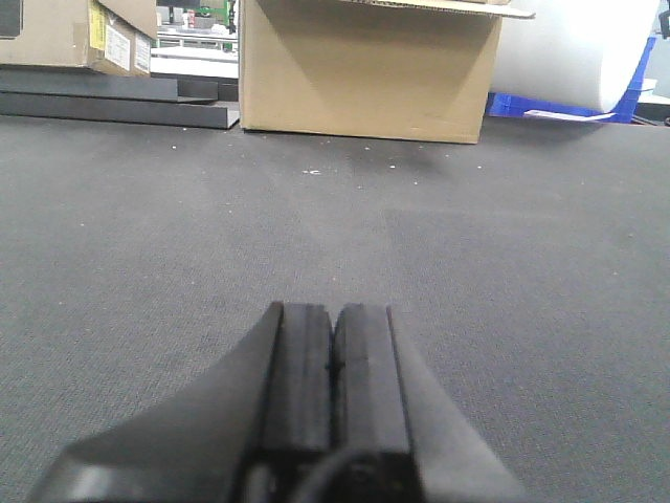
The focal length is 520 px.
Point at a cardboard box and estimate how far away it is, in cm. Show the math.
Position in the image: (366, 67)
Edges: (241, 71), (491, 71)
Apparent span = 491 - 241 = 250 px
Real span ≈ 43.7 cm
Distance = focal length × real span / apparent span = 520 × 43.7 / 250 = 90.9 cm
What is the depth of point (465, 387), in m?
0.322
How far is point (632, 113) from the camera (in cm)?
160.5
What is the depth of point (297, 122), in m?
0.912
